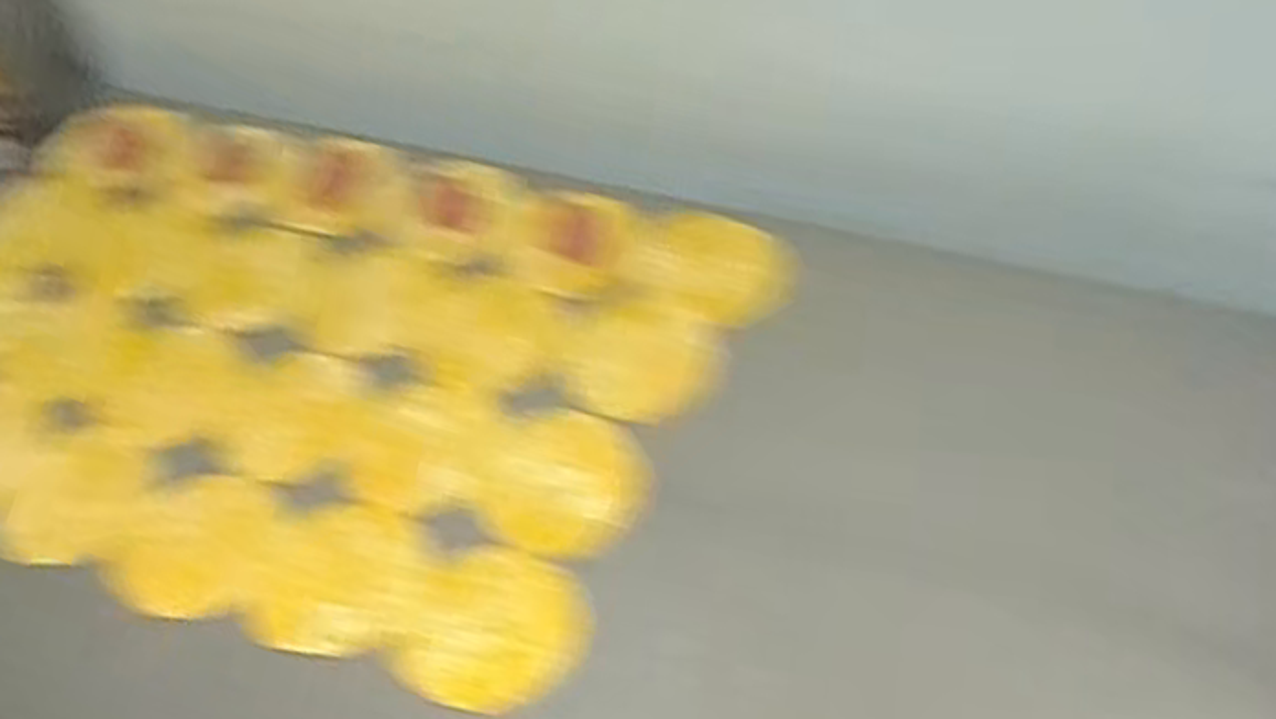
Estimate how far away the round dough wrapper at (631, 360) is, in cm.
68.2
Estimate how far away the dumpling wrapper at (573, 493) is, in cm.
63.2
